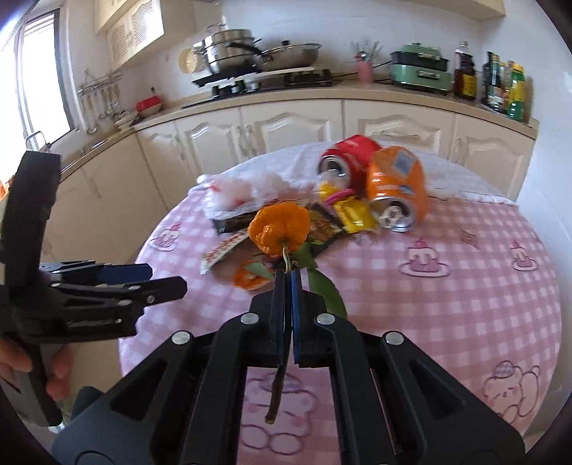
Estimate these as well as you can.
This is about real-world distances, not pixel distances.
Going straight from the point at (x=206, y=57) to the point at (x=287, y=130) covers 683 millimetres.
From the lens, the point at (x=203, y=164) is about 1059 millimetres away.
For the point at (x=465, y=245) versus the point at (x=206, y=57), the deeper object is the point at (x=206, y=57).
